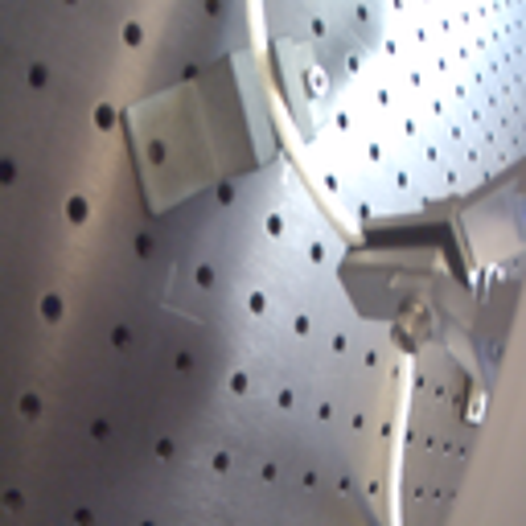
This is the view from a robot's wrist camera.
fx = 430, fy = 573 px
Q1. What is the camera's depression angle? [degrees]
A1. 54°

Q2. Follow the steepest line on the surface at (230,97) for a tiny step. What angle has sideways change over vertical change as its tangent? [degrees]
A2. 0°

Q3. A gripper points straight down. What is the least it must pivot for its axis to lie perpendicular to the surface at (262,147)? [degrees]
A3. 5°

